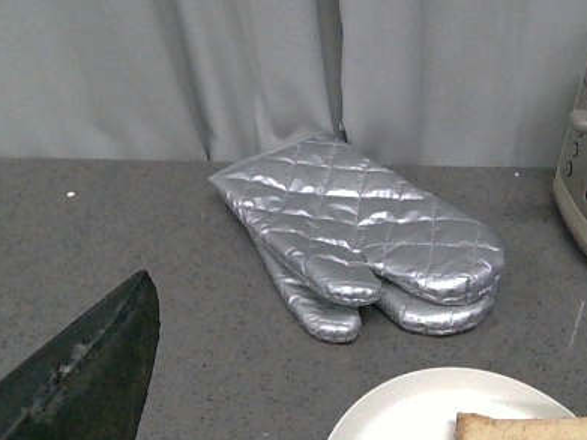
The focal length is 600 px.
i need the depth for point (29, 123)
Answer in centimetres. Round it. 68 centimetres
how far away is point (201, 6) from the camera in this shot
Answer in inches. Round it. 23 inches
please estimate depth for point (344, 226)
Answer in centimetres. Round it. 54 centimetres
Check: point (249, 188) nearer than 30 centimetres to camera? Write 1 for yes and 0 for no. 0
